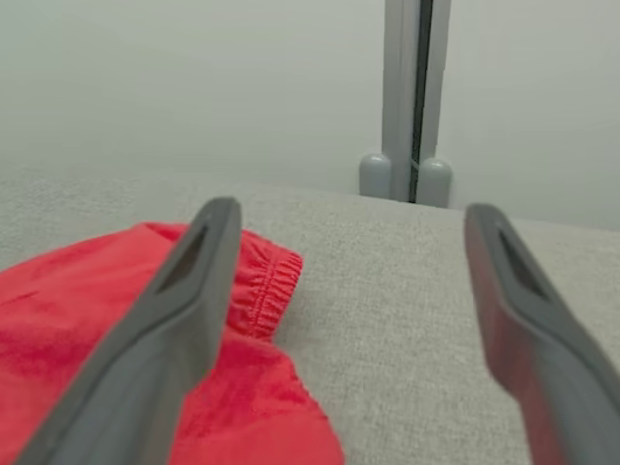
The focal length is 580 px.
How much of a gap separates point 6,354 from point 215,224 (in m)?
0.101

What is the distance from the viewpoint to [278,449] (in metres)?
0.184

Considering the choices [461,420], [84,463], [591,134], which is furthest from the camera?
[591,134]

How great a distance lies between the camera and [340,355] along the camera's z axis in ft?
0.871

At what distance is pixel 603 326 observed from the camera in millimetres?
275

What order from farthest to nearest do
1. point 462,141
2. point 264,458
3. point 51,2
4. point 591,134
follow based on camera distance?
point 51,2 > point 462,141 > point 591,134 > point 264,458

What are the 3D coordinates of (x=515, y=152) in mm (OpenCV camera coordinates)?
(229, -90, 612)

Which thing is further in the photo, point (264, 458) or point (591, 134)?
point (591, 134)

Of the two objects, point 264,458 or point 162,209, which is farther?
point 162,209

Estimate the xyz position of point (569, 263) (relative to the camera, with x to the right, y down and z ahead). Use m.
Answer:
(0.150, 0.018, 0.321)

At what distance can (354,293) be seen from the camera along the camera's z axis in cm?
30.1

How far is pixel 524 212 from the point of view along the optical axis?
25.61 inches

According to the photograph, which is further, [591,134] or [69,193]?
[591,134]

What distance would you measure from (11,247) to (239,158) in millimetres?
406

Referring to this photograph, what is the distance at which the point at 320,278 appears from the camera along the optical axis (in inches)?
12.28

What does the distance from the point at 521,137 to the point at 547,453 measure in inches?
22.90

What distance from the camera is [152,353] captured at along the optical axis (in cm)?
7.6

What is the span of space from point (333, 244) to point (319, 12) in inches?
13.51

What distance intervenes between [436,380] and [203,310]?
19.0 cm

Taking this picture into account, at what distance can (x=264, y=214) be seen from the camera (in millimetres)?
373

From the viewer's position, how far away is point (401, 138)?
0.641 meters

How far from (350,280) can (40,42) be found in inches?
24.19

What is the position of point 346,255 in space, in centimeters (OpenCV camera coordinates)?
(2.1, 1.2, 33.1)
